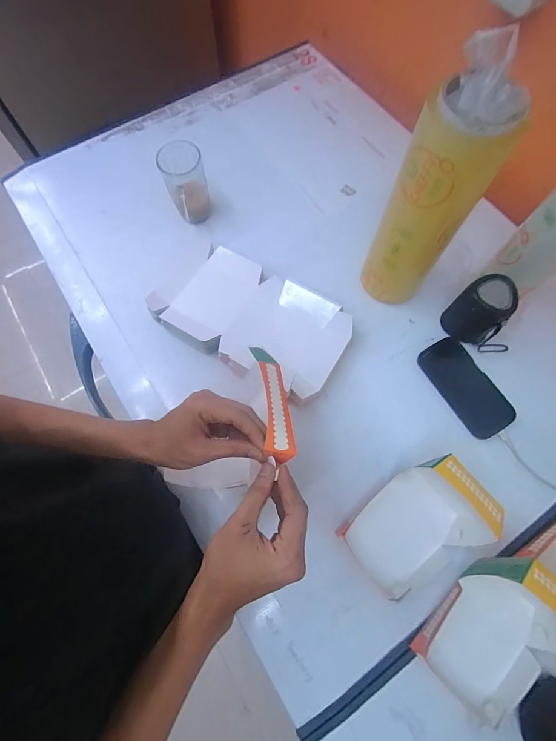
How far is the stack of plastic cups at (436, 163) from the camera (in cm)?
47.9
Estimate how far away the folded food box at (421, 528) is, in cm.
45.7
